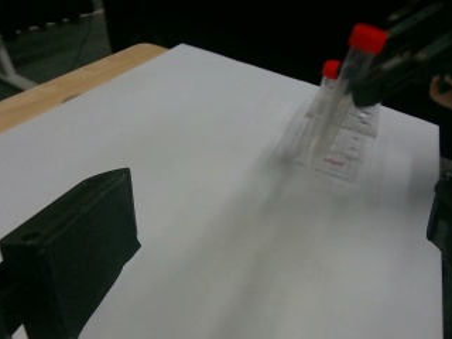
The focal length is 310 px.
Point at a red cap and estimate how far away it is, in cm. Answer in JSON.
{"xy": [367, 38], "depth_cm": 19.0}
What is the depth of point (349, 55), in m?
0.20
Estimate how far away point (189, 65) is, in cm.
55.3
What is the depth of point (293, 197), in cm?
34.6
